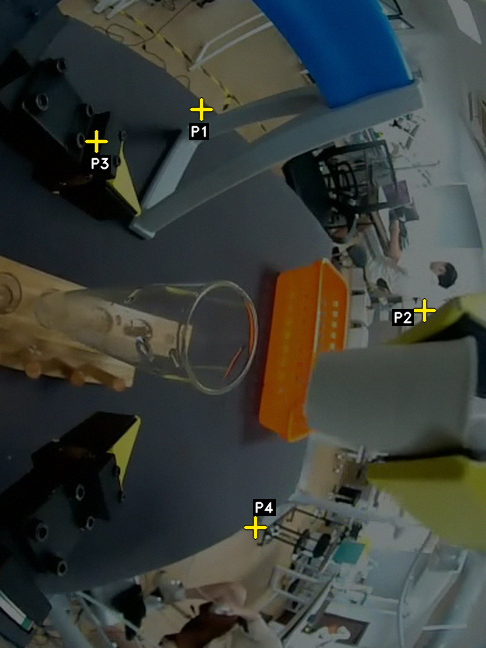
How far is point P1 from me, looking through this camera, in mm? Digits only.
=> 289
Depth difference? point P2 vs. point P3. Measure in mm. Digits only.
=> 3882
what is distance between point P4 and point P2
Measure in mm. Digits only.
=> 4212
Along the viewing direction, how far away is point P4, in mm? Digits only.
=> 1878
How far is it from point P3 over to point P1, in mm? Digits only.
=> 341
